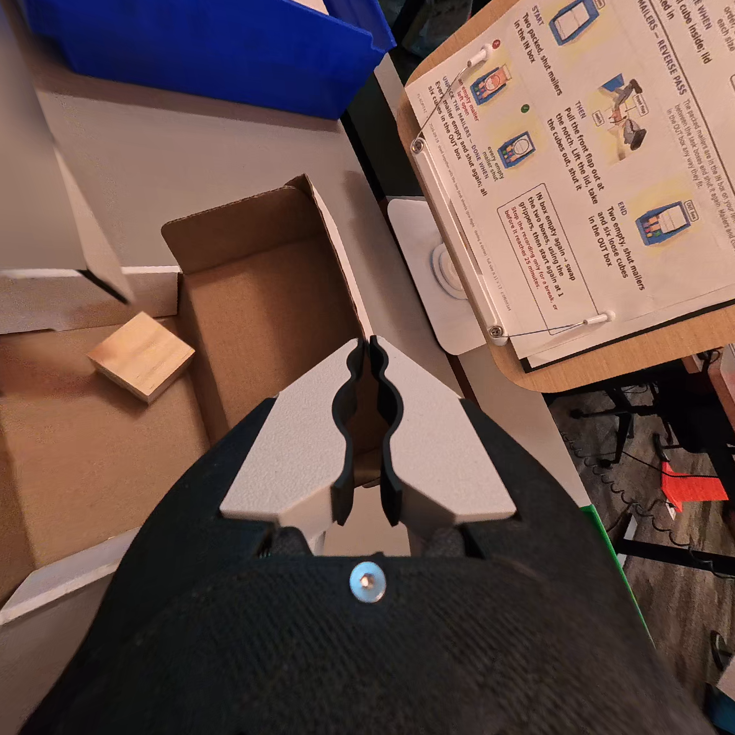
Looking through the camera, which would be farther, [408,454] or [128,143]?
[128,143]

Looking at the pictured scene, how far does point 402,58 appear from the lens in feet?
6.490

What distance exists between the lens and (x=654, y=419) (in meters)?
2.798

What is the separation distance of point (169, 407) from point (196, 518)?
0.192m

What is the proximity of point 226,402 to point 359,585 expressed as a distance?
16.5 cm

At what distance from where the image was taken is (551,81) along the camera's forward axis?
0.836 feet

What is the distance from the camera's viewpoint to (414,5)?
5.920ft

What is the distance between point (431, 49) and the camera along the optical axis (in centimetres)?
219.3

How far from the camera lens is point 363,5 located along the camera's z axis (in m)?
0.332

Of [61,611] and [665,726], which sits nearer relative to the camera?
[665,726]

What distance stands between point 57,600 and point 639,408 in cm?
258.7

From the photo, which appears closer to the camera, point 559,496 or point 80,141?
point 559,496

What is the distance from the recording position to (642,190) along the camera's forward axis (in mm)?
243

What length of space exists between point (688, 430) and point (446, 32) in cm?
285.6

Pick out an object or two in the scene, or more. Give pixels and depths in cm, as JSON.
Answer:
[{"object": "cube", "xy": [141, 356], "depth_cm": 18.7}, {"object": "blue bin", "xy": [218, 51], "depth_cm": 26.4}, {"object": "wooden clipboard stand", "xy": [570, 374], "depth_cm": 28.6}, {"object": "lid", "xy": [270, 302], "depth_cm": 19.5}]

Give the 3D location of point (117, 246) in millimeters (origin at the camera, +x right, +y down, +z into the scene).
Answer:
(-186, -90, 229)

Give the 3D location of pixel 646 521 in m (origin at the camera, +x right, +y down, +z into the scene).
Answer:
(2.016, 1.117, 2.229)

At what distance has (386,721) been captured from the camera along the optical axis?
3.7 centimetres
